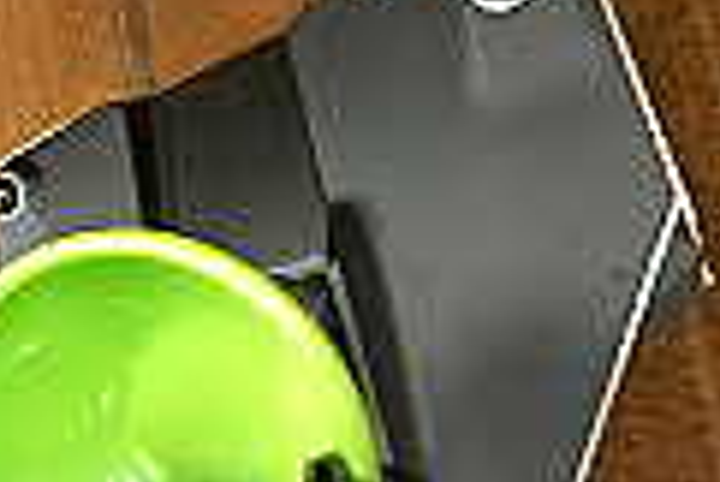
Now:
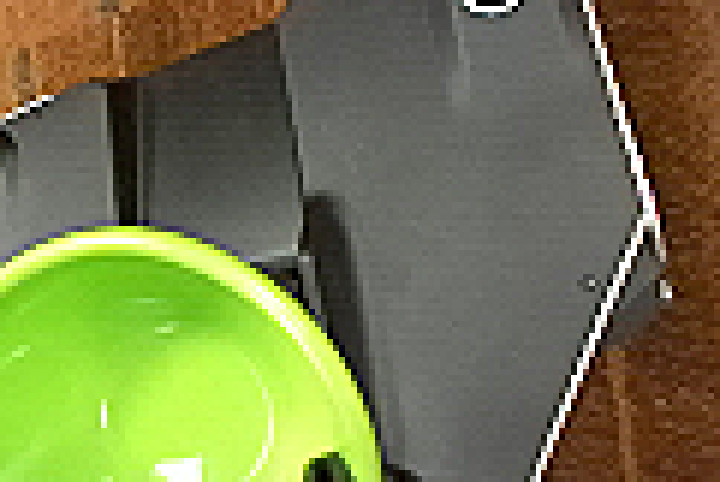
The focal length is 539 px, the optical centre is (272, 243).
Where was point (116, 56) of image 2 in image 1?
hidden
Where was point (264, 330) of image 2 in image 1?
on the gripper
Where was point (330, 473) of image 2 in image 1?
on the gripper
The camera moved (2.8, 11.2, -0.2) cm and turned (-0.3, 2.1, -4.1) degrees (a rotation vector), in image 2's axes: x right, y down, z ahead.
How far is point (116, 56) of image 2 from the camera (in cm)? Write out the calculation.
In image 1: hidden, so can't triangulate
Depth ~ 86.6 cm
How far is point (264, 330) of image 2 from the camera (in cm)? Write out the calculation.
In image 1: it moves with the camera, so can't triangulate
Depth ~ 13.9 cm
